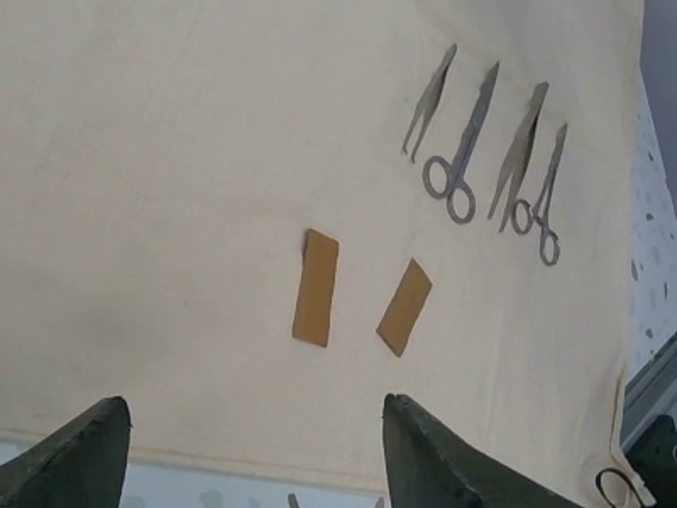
Query: Give me the depth of the surface at (207, 354). Answer in cm.
Result: 29.8
Query: Give me the depth of the surface at (596, 317). Answer in cm.
Result: 56.4
Query: Give me the depth of the surface at (249, 300). Answer in cm.
Result: 32.0
